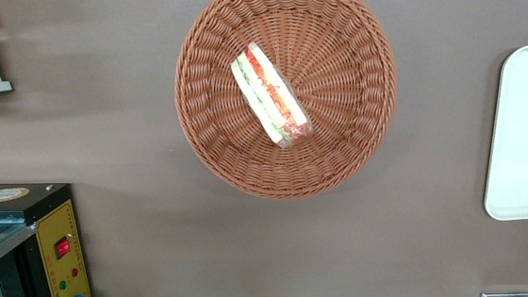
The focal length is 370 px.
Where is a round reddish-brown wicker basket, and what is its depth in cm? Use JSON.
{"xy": [346, 147], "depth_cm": 53.7}
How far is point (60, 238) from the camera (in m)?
0.556
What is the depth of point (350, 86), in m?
0.521
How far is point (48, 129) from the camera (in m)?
0.561
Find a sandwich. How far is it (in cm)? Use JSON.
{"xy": [271, 97], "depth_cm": 44.5}
